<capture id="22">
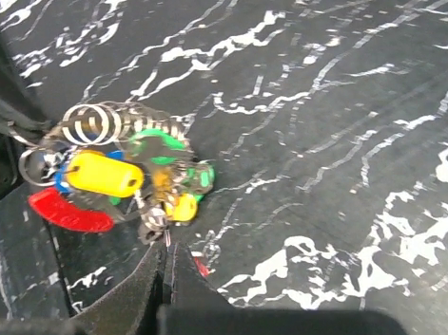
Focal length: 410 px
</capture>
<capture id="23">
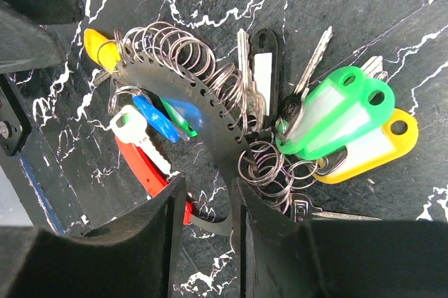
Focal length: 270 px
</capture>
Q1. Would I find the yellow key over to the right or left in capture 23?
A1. right

